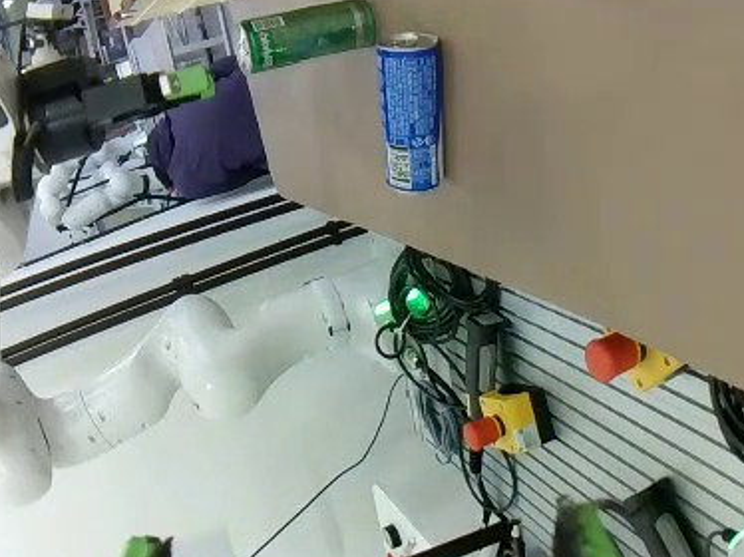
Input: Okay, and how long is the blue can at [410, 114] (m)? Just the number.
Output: 0.140
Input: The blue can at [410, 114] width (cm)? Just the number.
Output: 5.1
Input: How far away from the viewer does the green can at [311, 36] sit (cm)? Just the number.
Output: 63.5
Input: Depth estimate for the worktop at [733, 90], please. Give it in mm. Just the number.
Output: 322
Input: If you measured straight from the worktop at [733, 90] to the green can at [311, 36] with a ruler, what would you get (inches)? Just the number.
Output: 16.8
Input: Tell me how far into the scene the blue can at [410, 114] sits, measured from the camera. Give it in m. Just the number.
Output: 0.580
